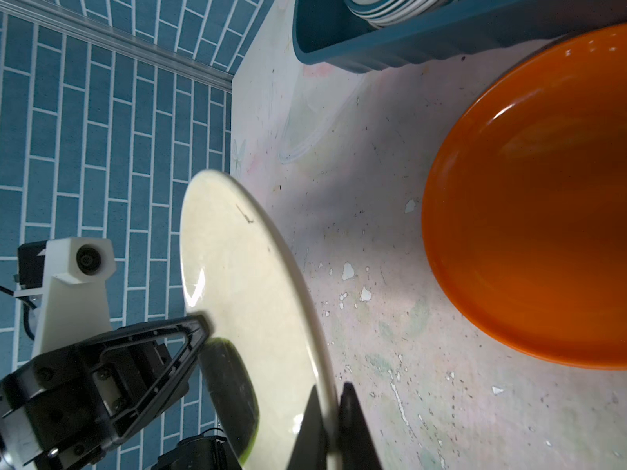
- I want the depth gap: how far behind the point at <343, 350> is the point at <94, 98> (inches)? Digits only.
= 13.4
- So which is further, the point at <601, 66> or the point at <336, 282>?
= point at <336, 282>
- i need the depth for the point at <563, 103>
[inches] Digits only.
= 5.3
